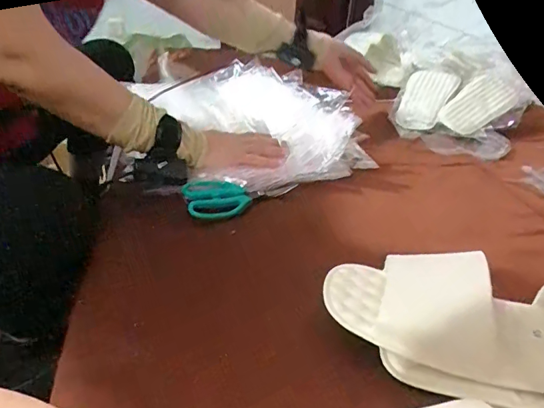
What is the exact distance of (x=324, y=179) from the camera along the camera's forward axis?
0.62 metres

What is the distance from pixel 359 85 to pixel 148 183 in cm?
50.9

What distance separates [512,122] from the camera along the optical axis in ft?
2.82

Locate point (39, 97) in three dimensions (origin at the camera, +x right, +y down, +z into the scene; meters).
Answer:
(-0.259, -0.119, 0.480)

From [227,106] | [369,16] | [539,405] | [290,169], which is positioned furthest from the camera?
[369,16]

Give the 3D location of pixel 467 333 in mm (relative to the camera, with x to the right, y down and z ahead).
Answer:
(154, 102, 340)

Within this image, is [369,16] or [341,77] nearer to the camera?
[341,77]

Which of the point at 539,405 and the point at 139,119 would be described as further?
the point at 139,119

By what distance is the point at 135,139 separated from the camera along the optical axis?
55.5 cm

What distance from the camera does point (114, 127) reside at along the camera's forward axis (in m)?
0.53

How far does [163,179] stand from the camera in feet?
1.98

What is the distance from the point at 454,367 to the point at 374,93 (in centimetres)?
70.4

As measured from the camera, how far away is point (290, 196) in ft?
1.92

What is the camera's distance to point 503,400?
1.075ft

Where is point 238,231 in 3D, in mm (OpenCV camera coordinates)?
(-41, 34, 528)

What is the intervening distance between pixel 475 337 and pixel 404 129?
21.13 inches

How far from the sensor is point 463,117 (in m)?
0.84

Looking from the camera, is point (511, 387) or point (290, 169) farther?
point (290, 169)

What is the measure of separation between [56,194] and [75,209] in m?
0.04

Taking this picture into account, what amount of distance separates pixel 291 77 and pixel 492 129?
406 mm

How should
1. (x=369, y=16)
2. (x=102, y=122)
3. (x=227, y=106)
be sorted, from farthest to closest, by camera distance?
(x=369, y=16) > (x=227, y=106) > (x=102, y=122)

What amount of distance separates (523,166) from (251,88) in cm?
55.8

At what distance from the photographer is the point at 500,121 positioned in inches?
33.65
